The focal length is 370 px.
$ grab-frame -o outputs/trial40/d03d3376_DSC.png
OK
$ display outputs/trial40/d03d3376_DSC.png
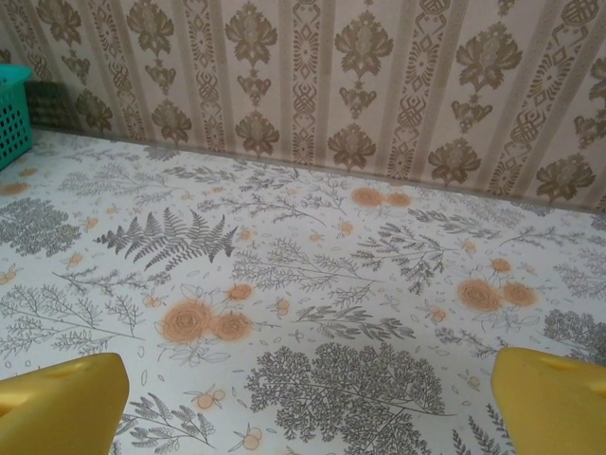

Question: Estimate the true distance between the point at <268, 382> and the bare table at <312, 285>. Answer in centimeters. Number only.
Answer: 10.6

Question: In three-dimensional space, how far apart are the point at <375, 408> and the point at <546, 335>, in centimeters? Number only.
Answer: 17.8

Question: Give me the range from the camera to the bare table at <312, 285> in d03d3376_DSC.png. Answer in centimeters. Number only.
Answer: 37.0

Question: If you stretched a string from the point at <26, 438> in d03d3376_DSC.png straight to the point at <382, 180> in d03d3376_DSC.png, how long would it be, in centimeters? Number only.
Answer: 49.1

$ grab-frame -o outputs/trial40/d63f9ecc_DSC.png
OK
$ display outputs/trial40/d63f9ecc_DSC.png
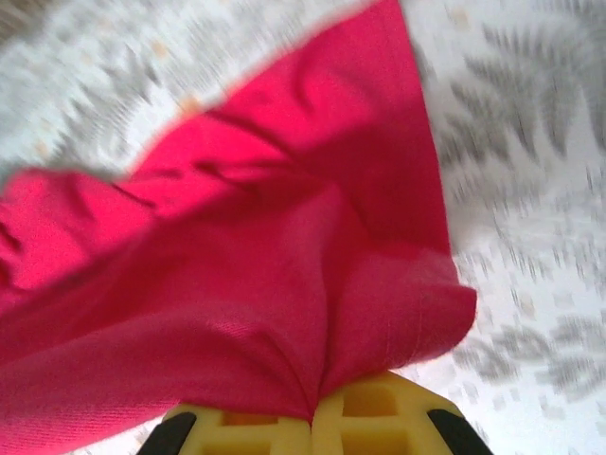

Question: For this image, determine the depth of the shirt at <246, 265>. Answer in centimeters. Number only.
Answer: 23.5

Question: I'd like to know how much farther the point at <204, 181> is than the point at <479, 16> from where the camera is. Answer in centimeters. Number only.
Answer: 5.0

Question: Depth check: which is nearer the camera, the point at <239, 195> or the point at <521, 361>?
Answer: point at <521, 361>

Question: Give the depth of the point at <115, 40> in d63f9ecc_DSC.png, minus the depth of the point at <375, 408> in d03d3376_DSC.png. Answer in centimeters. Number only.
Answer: 9.6

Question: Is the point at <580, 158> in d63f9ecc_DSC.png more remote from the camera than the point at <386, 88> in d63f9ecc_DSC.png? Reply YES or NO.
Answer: NO

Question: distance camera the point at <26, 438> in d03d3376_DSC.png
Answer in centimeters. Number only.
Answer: 6.2

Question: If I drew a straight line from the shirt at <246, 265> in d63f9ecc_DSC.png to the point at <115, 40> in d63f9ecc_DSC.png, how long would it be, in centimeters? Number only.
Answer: 30.5

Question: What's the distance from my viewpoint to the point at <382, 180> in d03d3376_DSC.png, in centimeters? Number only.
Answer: 51.7

